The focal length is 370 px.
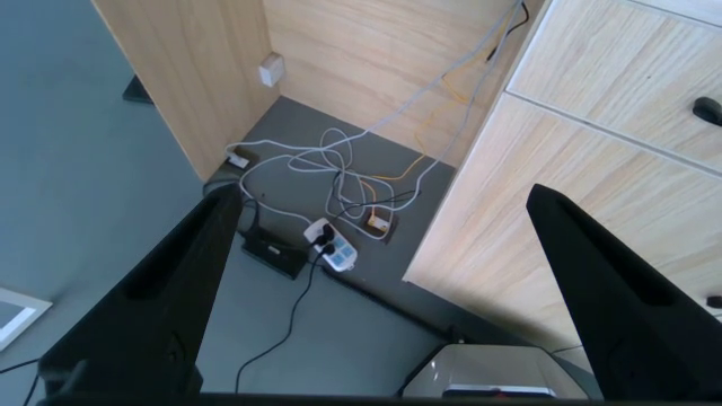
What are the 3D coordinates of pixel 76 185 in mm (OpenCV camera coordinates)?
(-857, -71, 1137)

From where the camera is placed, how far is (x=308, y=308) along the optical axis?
1.015m

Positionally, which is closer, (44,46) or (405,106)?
(405,106)

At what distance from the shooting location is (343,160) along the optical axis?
121.2 cm

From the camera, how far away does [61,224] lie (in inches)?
42.54

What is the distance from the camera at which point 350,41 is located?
1016 mm

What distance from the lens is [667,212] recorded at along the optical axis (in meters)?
0.465

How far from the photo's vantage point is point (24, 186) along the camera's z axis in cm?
112.3

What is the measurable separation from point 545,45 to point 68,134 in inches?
55.24

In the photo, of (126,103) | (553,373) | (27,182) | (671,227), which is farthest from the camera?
(126,103)

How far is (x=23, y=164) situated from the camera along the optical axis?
3.792 feet

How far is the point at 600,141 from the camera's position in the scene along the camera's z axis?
427 millimetres

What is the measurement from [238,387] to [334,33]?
3.081ft

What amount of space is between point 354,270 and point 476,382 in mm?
454

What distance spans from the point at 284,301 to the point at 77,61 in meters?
1.169

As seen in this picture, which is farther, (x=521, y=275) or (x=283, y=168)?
(x=283, y=168)

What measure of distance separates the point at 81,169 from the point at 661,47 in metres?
1.393

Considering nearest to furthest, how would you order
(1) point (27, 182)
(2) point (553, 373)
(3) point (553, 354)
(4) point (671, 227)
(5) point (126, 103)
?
(4) point (671, 227) → (2) point (553, 373) → (3) point (553, 354) → (1) point (27, 182) → (5) point (126, 103)

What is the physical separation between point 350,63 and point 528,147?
28.68 inches

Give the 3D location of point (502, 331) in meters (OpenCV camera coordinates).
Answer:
(0.370, 0.322, 1.001)

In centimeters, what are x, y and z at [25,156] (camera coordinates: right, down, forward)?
(-103.5, -16.3, 116.9)

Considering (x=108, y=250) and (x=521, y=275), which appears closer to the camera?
(x=521, y=275)

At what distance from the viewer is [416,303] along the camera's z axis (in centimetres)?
103.7
